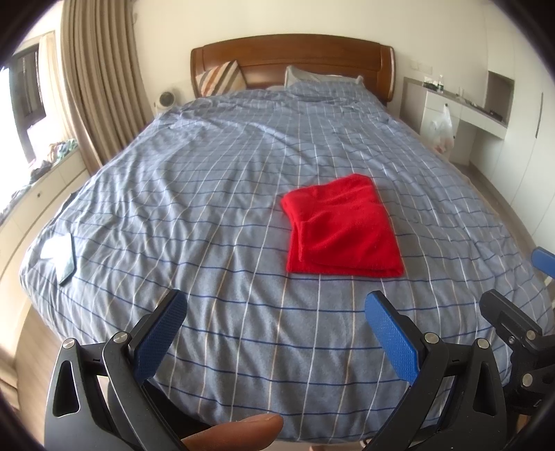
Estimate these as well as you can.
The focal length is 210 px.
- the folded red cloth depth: 313 millimeters
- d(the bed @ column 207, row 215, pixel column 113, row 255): 228 millimeters
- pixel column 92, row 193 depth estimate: 539 millimeters
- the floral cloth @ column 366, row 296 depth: no floral cloth visible
